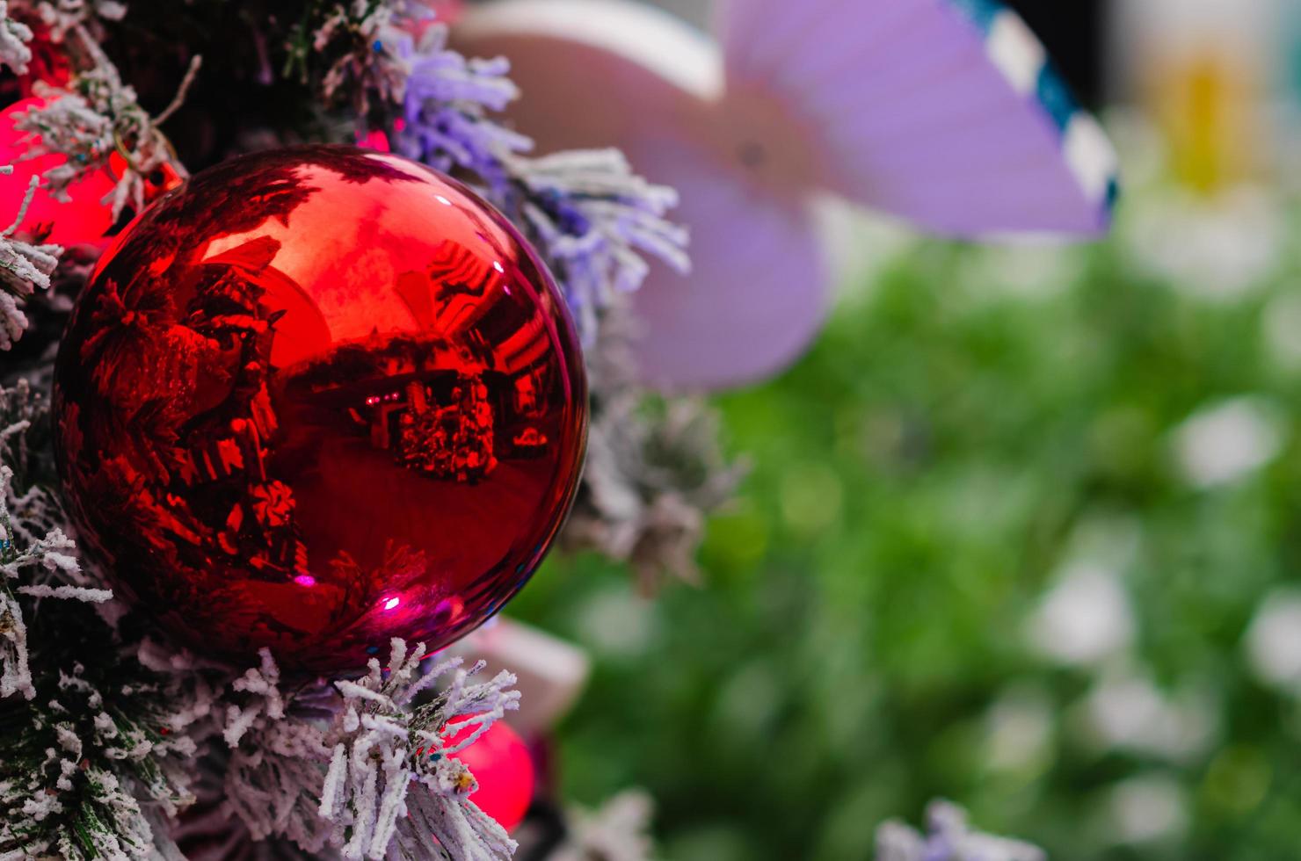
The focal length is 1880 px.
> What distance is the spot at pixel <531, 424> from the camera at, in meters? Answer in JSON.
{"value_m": 0.291}
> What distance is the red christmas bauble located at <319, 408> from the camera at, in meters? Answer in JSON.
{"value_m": 0.281}
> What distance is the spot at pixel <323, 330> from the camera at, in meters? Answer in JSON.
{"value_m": 0.280}
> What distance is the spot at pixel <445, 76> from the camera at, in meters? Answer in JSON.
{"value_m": 0.321}
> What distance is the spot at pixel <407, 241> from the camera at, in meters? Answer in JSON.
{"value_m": 0.286}
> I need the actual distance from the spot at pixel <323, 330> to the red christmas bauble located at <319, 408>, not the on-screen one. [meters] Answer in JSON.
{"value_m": 0.012}
